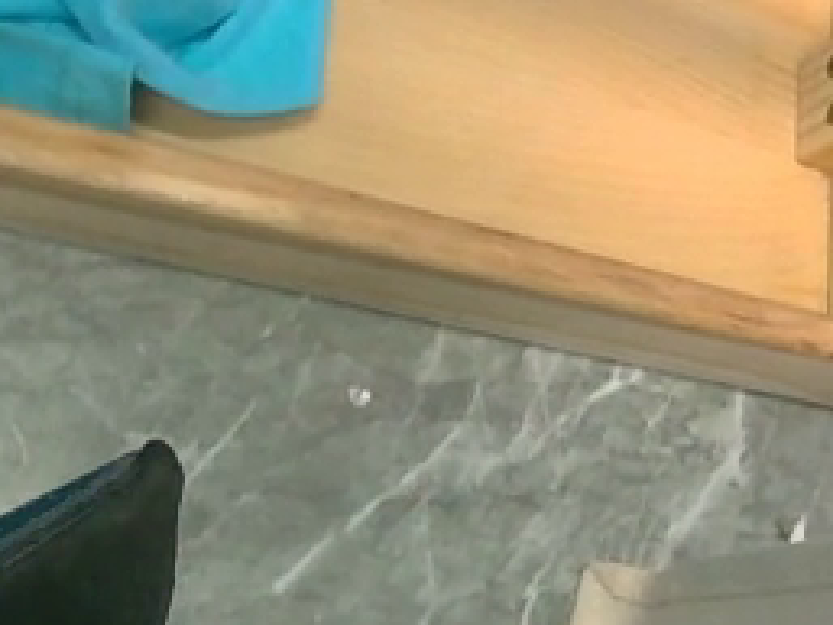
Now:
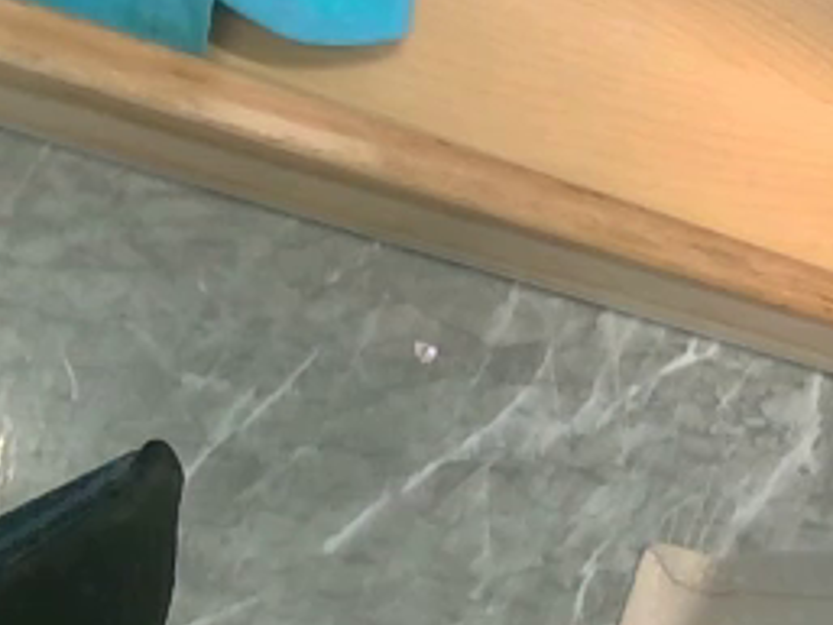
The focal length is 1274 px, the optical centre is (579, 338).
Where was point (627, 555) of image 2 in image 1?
[567, 576]
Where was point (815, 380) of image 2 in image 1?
[737, 398]
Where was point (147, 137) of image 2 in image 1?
[78, 212]
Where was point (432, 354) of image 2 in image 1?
[366, 398]
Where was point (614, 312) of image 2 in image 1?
[538, 347]
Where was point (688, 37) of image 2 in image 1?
[590, 84]
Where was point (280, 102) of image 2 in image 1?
[199, 169]
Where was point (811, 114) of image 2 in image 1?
[714, 148]
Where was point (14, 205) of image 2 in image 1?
out of view
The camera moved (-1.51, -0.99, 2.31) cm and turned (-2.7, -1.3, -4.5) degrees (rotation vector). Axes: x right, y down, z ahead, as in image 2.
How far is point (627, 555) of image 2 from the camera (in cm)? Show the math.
Same point in image 1: (567, 576)
Lens distortion: small
Without the rotation = (567, 576) rotated by (2.7, 1.3, 4.5) degrees = (580, 514)
Parallax in x = 580 - 627 = -47 px
Pixels from centre = 580 - 579 = 1 px
Depth = (focal length * move right - pixels from centre * move ahead) / parallax = (1274 * (-1.51) - 1 * 2.31) / (-47) = (-1923.74 - 2.31) / (-47) = -1926.05 / (-47) = 41.0 cm
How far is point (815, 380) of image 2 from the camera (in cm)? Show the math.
Same point in image 1: (737, 398)
Lens distortion: small
Without the rotation = (737, 398) rotated by (2.7, 1.3, 4.5) degrees = (763, 351)
Parallax in x = 763 - 815 = -52 px
Pixels from centre = 763 - 579 = 184 px
Depth = (focal length * move right - pixels from centre * move ahead) / parallax = (1274 * (-1.51) - 184 * 2.31) / (-52) = (-1923.74 - 425.04) / (-52) = -2348.78 / (-52) = 45.2 cm
